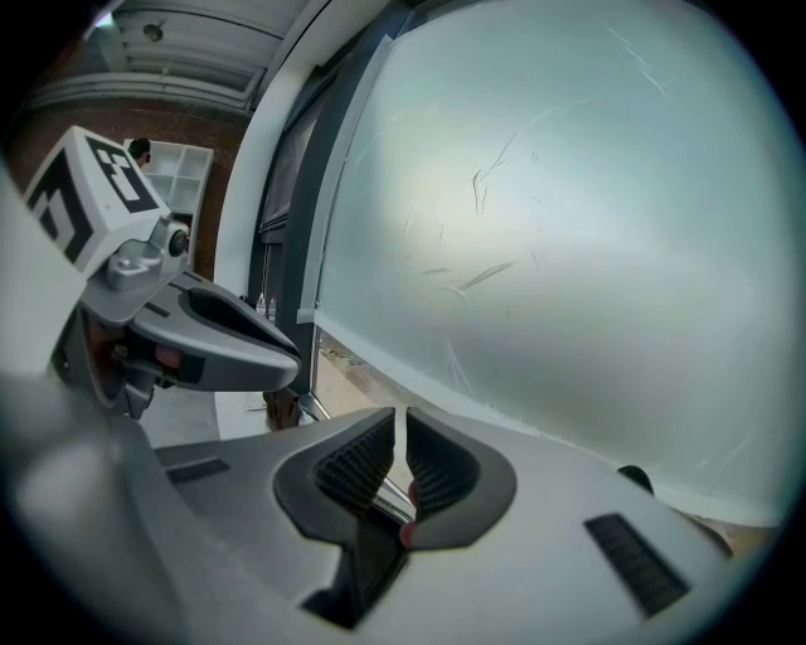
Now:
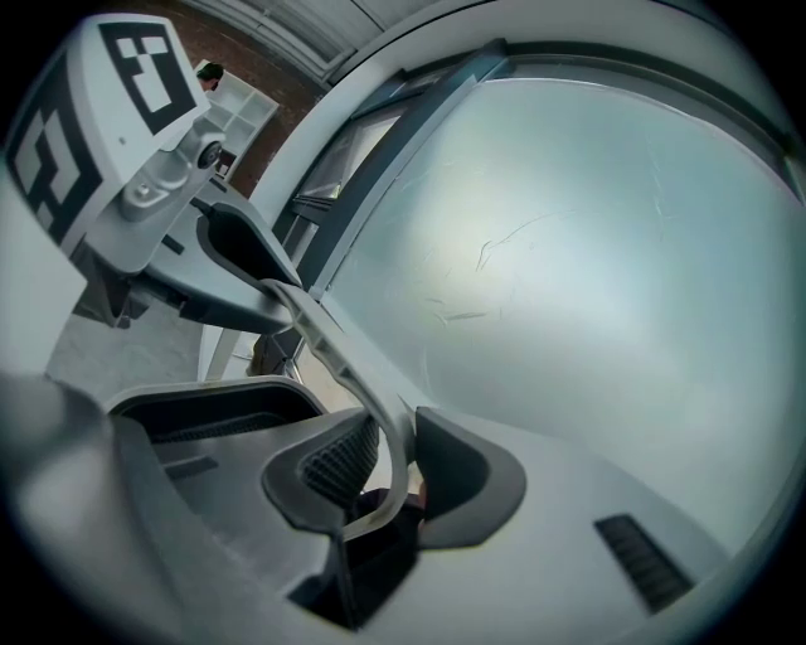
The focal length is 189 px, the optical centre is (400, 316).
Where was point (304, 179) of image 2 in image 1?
[261, 208]
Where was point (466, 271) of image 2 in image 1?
[464, 219]
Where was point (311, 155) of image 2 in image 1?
[260, 182]
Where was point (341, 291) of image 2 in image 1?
[332, 304]
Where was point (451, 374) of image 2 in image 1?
[494, 360]
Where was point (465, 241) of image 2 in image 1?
[447, 185]
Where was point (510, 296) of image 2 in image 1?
[536, 228]
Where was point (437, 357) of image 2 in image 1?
[467, 342]
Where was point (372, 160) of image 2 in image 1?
[311, 152]
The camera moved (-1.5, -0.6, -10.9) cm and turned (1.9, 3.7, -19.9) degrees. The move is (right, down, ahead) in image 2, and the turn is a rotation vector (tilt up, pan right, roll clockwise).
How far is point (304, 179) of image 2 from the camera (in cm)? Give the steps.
Same point in image 1: (261, 208)
Lens distortion: too large to triangulate
Estimated depth ≈ 113.0 cm
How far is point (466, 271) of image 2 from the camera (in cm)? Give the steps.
Same point in image 1: (464, 219)
Lens distortion: too large to triangulate
Estimated depth ≈ 39.9 cm
